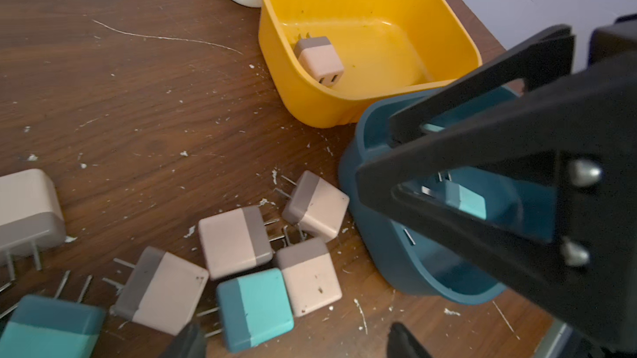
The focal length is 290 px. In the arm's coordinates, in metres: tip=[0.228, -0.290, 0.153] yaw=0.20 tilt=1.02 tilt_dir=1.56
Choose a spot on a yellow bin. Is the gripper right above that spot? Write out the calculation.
Yellow bin: pixel (394, 26)
Where the gripper would land: (236, 334)
Error right in the picture ≈ 0.189 m
Error up in the picture ≈ 0.354 m
Picture right, in the arm's axes = (cos(yaw), sin(yaw)) = (cos(0.20), sin(0.20)) = (0.980, 0.199)
Picture up, in the arm's axes = (-sin(yaw), cos(yaw)) = (-0.199, 0.980)
Move = error right × picture right + error up × picture up = 0.189 × (0.980, 0.199) + 0.354 × (-0.199, 0.980) = (0.115, 0.385) m
New position = tip + move = (0.228, -0.290) + (0.115, 0.385) = (0.343, 0.095) m
Distance to move = √(0.115² + 0.385²) = 0.402 m
Lined up (within 0.02 m)? 0.402 ≥ 0.02, so no
